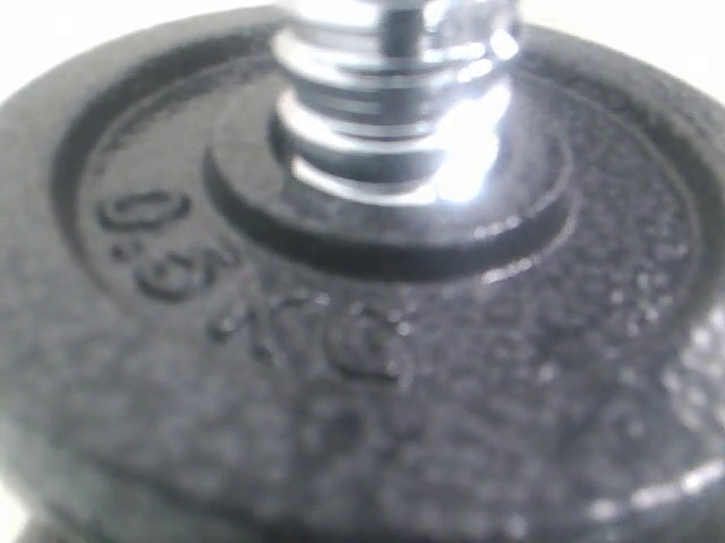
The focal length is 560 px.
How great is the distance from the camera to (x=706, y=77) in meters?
0.18

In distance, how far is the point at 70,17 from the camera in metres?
0.21

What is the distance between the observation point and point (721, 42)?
0.18 meters

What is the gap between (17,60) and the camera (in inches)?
8.76

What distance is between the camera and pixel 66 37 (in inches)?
8.51

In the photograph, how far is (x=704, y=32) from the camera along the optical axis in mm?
181
